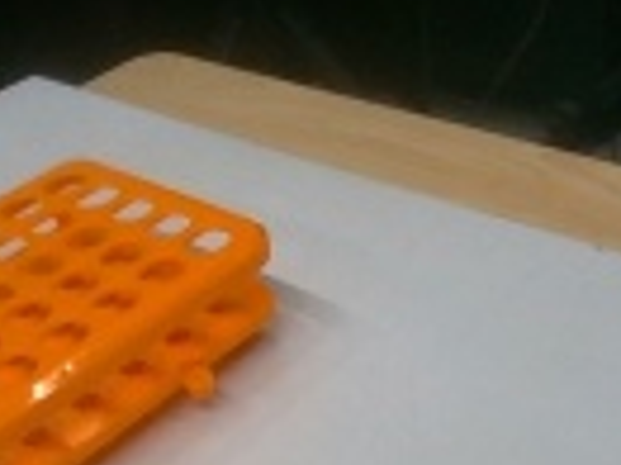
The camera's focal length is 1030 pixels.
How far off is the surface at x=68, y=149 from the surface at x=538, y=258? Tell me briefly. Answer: 10.9 inches or so.
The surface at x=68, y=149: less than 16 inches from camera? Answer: Nope.
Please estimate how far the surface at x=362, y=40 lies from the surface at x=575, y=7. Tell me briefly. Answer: About 13.2 inches.
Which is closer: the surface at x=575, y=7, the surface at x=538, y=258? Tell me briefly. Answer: The nearer one is the surface at x=538, y=258.
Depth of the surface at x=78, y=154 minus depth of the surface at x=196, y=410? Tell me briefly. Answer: Around 7.6 inches deeper.
